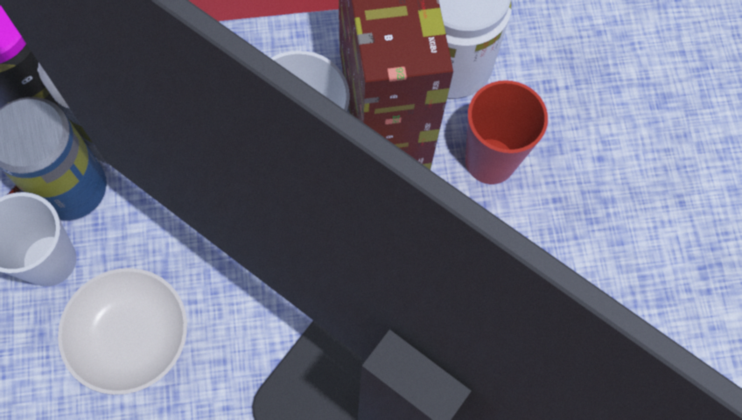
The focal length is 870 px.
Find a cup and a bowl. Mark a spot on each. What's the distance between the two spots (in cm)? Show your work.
Cup: at (502, 127), depth: about 80.1 cm
Bowl: at (122, 331), depth: about 75.4 cm
Difference in the image plane: about 38.1 cm
Depth difference = 80.1 - 75.4 = 4.7 cm
Distance = sqrt(difference in the image plane^2 + depth difference^2) = sqrt(38.1^2 + 4.7^2) = 38.4 cm
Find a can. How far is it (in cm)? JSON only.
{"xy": [49, 157], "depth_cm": 68.1}
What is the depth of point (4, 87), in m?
0.723
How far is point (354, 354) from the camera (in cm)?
74.6
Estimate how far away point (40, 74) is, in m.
0.681
